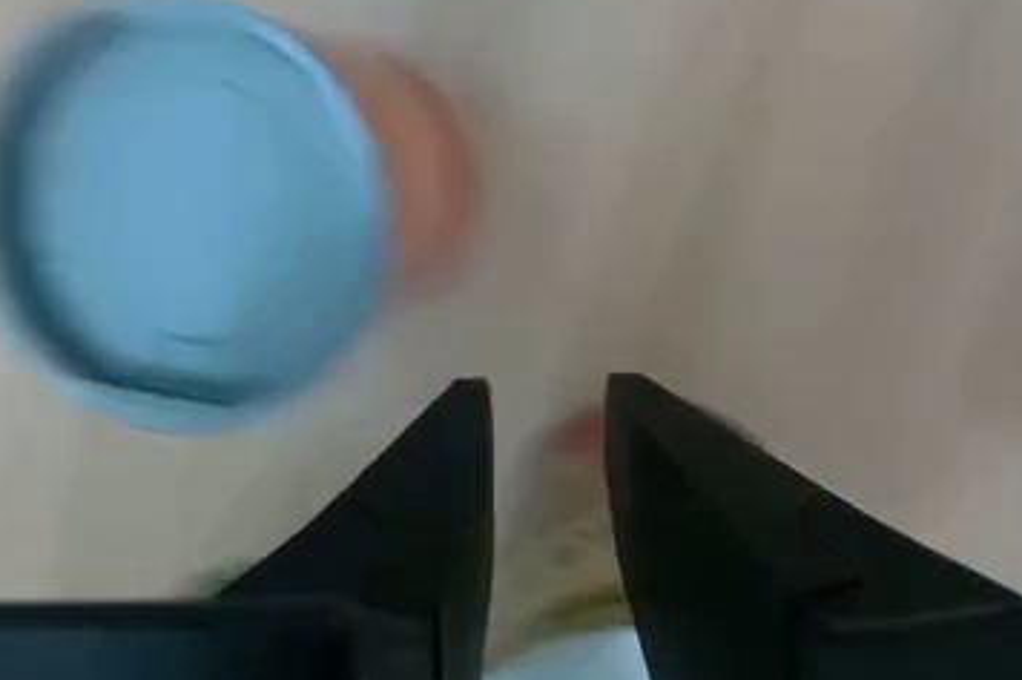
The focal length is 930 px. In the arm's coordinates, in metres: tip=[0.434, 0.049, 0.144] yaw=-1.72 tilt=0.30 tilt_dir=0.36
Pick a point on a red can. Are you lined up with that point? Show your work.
Red can: pixel (190, 202)
Going straight down, the gripper lands at: (579, 288)
Offset right in the picture ≈ -0.054 m
Offset up in the picture ≈ 0.025 m
Picture right, in the arm's axes = (cos(yaw), sin(yaw)) = (cos(-1.72), sin(-1.72)) = (-0.149, -0.989)
Picture up, in the arm's axes = (-sin(yaw), cos(yaw)) = (0.989, -0.149)
Move = offset right * picture right + offset up * picture up = -0.054 * (-0.149, -0.989) + 0.025 * (0.989, -0.149) = (0.033, 0.050) m
Goal = tip + move = (0.434, 0.049) + (0.033, 0.050) = (0.467, 0.099) m
Distance to move = sqrt(0.033^2 + 0.050^2) = 0.060 m
Lined up (within 0.02 m)? 0.060 >= 0.02, so no
